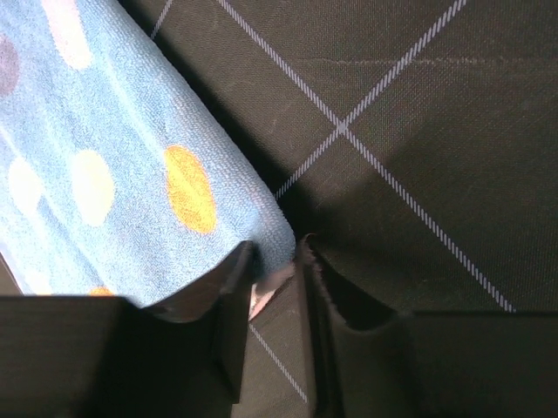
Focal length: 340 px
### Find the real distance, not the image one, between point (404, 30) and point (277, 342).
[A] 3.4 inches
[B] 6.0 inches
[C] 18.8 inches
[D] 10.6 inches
[B] 6.0 inches

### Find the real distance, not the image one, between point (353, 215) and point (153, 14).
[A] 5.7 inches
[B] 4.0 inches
[A] 5.7 inches

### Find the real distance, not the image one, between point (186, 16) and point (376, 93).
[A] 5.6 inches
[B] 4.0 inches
[B] 4.0 inches

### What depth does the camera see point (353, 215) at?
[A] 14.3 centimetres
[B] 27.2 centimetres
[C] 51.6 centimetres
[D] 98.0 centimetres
[A] 14.3 centimetres

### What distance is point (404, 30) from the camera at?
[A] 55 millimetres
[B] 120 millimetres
[B] 120 millimetres

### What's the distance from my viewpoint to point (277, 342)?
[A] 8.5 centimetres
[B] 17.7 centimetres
[B] 17.7 centimetres

